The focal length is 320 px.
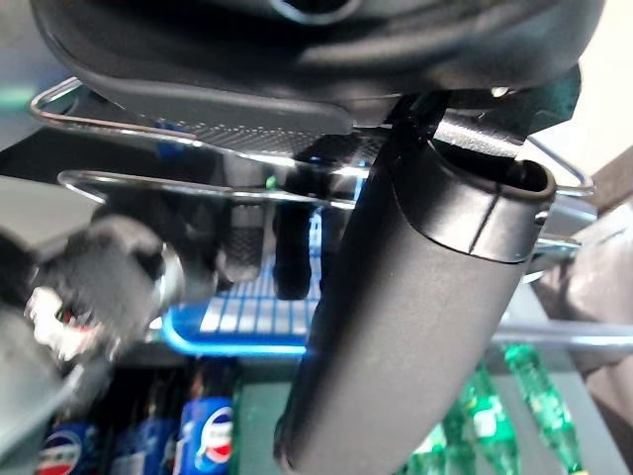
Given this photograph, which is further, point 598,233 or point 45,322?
point 598,233

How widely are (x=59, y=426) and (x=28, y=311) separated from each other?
0.411 m

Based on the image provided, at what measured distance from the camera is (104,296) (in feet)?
0.439

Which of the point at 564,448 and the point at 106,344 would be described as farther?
the point at 564,448

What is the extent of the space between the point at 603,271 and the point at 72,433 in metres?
1.455

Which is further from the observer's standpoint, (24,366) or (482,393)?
(482,393)

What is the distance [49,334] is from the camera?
0.115 meters

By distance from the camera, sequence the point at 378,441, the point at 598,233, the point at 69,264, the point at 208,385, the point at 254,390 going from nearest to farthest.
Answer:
the point at 378,441
the point at 69,264
the point at 208,385
the point at 254,390
the point at 598,233

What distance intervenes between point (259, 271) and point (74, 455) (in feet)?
1.326

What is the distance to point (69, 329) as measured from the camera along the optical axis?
12.0 centimetres

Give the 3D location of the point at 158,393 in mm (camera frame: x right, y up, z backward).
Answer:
(-243, -229, -459)

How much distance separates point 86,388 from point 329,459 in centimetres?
10.3

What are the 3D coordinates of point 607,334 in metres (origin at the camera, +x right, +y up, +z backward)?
(0.626, -0.222, -0.703)

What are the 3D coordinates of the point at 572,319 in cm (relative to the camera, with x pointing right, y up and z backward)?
(88.9, -30.4, -114.7)

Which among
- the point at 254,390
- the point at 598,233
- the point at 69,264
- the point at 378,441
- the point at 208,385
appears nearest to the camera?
the point at 378,441

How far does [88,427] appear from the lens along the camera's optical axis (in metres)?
0.398

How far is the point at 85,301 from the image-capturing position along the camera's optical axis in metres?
0.127

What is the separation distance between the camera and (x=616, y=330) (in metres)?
0.724

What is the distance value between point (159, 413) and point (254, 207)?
0.418 m

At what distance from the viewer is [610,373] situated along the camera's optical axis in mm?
1067

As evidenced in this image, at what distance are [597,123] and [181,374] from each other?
1119mm

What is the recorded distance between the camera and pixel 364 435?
8.7cm

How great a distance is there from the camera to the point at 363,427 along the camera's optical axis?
8.5cm
